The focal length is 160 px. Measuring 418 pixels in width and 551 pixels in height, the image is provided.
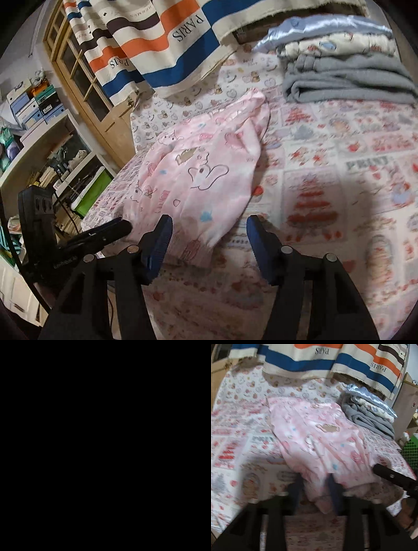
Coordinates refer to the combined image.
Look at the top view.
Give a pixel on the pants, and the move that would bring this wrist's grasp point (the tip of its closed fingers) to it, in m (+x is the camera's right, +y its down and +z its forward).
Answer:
[199, 167], offset (-0.013, -0.046, 0.051)

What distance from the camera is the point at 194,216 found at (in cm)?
14.3

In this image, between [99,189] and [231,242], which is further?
[99,189]

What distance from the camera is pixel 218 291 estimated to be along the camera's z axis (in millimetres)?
98

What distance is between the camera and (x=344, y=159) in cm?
11.0

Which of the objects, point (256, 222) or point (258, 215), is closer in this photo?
point (256, 222)

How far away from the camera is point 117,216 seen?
0.840ft

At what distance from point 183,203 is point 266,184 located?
82 millimetres

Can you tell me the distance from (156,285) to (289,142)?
0.696 feet

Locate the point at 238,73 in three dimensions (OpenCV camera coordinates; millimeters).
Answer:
(91, -311, 410)

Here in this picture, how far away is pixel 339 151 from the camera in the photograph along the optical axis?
121 millimetres

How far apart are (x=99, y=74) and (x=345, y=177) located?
778mm

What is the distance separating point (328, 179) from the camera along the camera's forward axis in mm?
109

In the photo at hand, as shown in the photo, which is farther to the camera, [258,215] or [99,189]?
[99,189]

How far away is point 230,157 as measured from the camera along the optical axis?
0.170 meters

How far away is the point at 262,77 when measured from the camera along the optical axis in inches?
15.67

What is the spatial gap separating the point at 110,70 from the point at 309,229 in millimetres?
736

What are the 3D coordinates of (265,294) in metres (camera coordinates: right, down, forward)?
(0.037, 0.079, 0.081)
